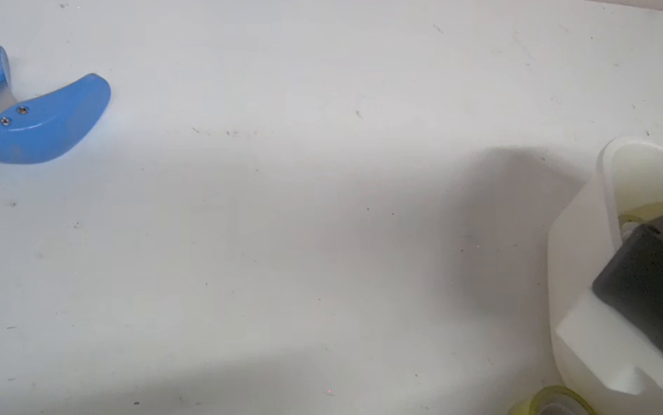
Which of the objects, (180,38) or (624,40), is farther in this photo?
(624,40)

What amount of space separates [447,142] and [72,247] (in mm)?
245

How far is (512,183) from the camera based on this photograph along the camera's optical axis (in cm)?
34.0

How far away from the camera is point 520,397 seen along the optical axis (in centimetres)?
23.3

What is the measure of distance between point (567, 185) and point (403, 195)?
5.70 inches

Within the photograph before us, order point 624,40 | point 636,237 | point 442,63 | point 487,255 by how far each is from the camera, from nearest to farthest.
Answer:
point 636,237 → point 487,255 → point 442,63 → point 624,40

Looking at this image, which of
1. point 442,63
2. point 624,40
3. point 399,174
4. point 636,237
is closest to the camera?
point 636,237

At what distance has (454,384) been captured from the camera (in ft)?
0.74

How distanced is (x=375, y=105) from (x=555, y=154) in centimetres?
15.1

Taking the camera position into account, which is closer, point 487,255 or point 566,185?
point 487,255

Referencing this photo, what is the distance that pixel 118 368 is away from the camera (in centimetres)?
18.5

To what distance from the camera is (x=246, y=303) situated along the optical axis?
221 mm

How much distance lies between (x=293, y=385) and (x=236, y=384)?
0.99 inches

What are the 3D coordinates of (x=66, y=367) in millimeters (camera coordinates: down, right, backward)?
(59, -104, -180)

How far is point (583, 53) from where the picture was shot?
19.90 inches

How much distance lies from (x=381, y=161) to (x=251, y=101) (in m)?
0.09

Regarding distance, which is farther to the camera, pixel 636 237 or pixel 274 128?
pixel 274 128

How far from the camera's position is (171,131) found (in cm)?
27.3

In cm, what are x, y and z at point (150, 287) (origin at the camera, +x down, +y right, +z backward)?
(3.5, -8.2, -21.1)

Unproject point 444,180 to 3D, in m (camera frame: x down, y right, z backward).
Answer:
(-0.015, 0.074, -0.319)

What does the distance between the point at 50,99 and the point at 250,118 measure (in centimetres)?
10.7

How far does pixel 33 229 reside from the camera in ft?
0.69

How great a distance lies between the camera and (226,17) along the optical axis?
0.35m
